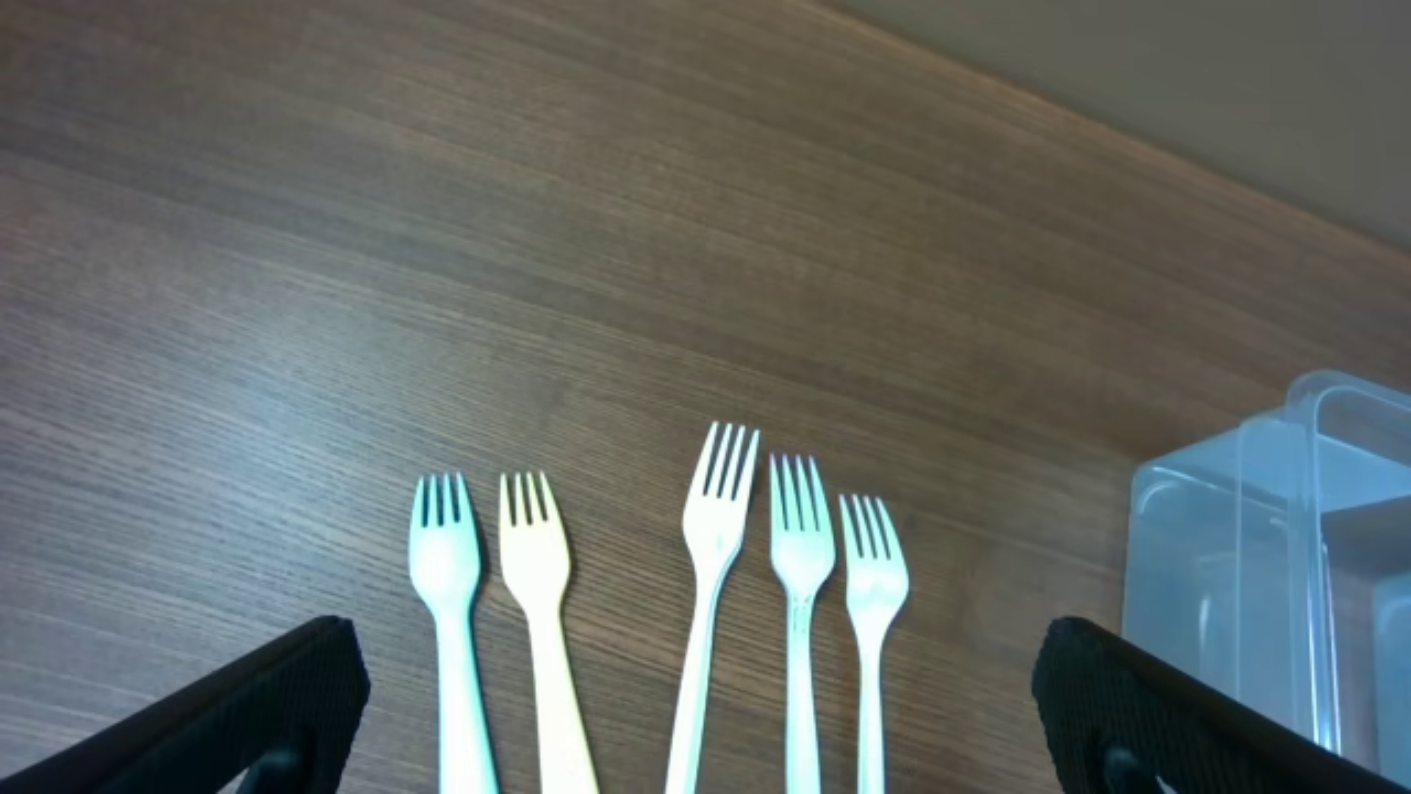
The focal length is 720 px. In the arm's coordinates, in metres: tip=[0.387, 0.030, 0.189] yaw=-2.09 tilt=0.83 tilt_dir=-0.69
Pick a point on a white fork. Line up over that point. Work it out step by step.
White fork: at (717, 503)
Where the gripper would land: (605, 660)
Offset right in the image ≈ 0.043 m
Offset up in the image ≈ 0.064 m
Image right, in the arm's axes = (cos(yaw), sin(yaw)) = (cos(-2.09), sin(-2.09)) = (-0.496, -0.868)
Image up, in the arm's axes = (-sin(yaw), cos(yaw)) = (0.868, -0.496)
Move = offset right · image right + offset up · image up = 0.043 · (-0.496, -0.868) + 0.064 · (0.868, -0.496) = (0.034, -0.069) m
Goal = tip + move = (0.387, 0.030) + (0.034, -0.069) = (0.421, -0.039) m
Length of the move = √(0.034² + (-0.069)²) = 0.077 m
Lined up before moving (within 0.02 m)? 0.077 ≥ 0.02, so no
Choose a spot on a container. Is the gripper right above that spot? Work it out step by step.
Container: at (1266, 603)
Where the gripper would land: (605, 660)
Offset right in the image ≈ 0.235 m
Offset up in the image ≈ 0.022 m
Image right, in the arm's axes = (cos(yaw), sin(yaw)) = (cos(-2.09), sin(-2.09)) = (-0.496, -0.868)
Image up, in the arm's axes = (-sin(yaw), cos(yaw)) = (0.868, -0.496)
Move = offset right · image right + offset up · image up = 0.235 · (-0.496, -0.868) + 0.022 · (0.868, -0.496) = (-0.097, -0.215) m
Goal = tip + move = (0.387, 0.030) + (-0.097, -0.215) = (0.290, -0.185) m
Length of the move = √((-0.097)² + (-0.215)²) = 0.236 m
Lined up (within 0.02 m)? 0.236 ≥ 0.02, so no
